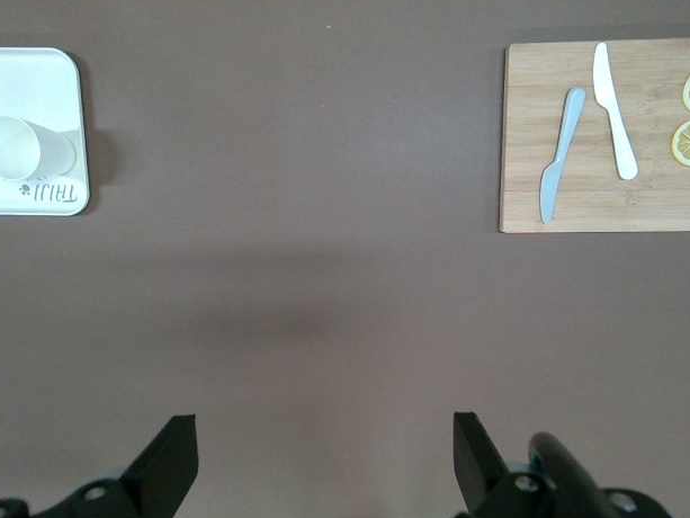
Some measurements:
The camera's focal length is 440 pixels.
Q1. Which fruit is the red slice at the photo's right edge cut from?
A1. The slice at the right edge is yellow, not red, and it looks like lemon.

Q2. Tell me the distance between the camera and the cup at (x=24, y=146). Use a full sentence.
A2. The cup at (x=24, y=146) appears at a camera distance of 61.4 cm.

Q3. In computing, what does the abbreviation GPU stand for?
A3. Graphics processing unit

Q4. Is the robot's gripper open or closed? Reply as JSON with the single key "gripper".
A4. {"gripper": "open"}

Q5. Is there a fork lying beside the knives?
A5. No, there's no fork.

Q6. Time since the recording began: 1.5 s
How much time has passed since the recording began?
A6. 1.5 seconds have passed since the recording began.

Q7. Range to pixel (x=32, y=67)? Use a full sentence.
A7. Seen from the camera, pixel (x=32, y=67) lies at a depth of 59.3 cm.

